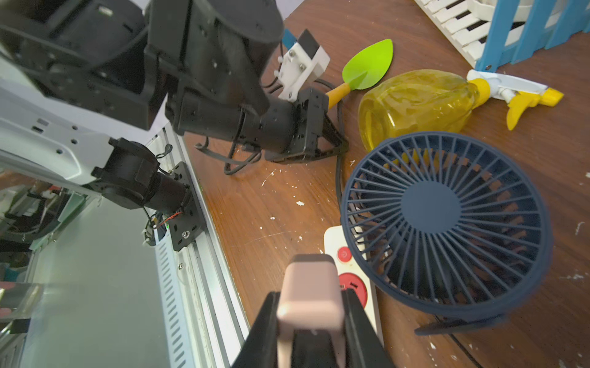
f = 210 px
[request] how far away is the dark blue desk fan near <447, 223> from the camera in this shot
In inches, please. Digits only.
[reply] 5.4
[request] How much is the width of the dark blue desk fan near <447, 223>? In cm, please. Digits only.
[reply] 11.6
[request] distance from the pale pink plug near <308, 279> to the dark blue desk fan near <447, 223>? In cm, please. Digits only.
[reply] 10.7
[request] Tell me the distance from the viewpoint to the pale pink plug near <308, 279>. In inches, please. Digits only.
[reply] 3.3
